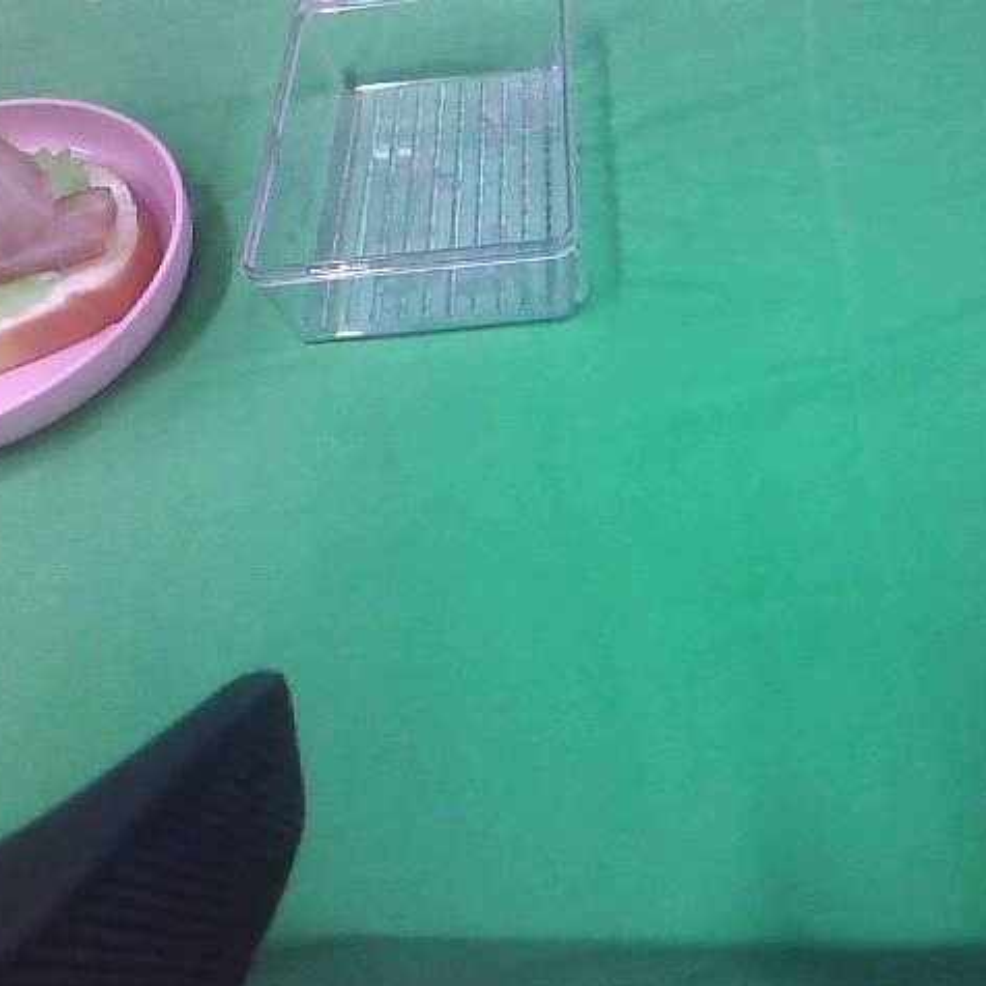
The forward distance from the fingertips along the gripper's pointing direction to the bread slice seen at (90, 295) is 34 centimetres.
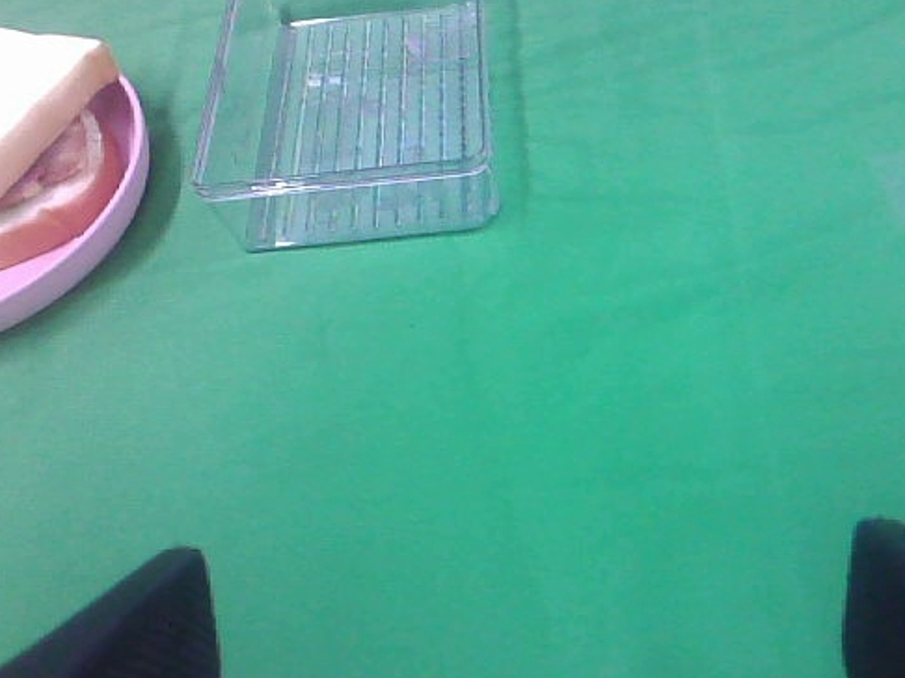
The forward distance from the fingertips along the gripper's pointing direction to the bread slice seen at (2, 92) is 36 centimetres.
